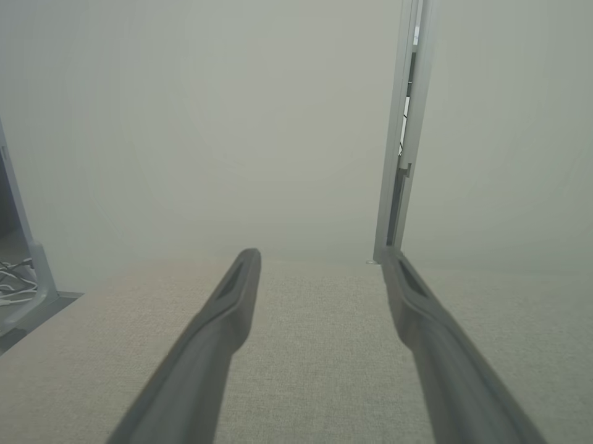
Which one is closer to the lens, point 2,300 or point 90,171, in this image? -> That would be point 90,171.
What's the range from the camera to point 263,393, in centimeters? -> About 25.2 cm from the camera.
Is point 23,417 nearer to the camera than point 579,211, or the other way round? -> Going with point 23,417.
I want to know how far point 256,385 is from the camera. [centimeters] -> 25.9 cm.
depth from camera for point 374,417
[centimeters] -> 22.7 cm or so.
how far is point 263,393 from point 374,417 in real life
[centimeters] -> 9.3 cm or so.
